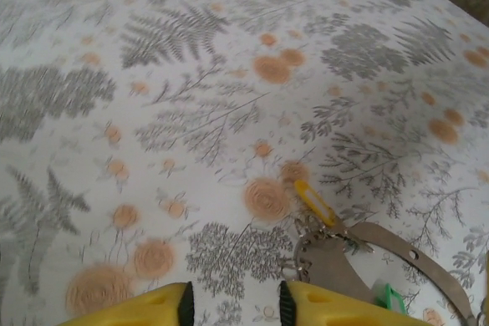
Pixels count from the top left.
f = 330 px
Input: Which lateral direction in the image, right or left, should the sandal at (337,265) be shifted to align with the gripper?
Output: left
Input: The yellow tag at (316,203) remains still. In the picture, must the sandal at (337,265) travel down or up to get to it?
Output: up
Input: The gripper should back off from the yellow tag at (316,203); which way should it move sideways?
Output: left
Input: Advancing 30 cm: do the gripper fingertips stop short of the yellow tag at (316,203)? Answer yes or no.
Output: no
